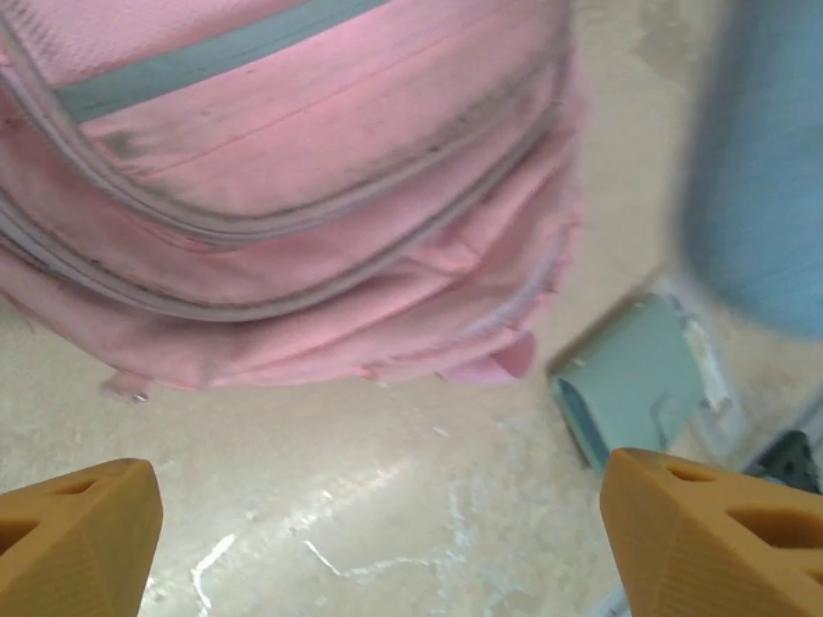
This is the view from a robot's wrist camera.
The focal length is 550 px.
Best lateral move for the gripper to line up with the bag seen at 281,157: left.
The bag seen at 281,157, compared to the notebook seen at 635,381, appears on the left side in the image.
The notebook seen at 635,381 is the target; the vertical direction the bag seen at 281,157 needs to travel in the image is down.
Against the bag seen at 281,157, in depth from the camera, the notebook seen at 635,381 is farther.
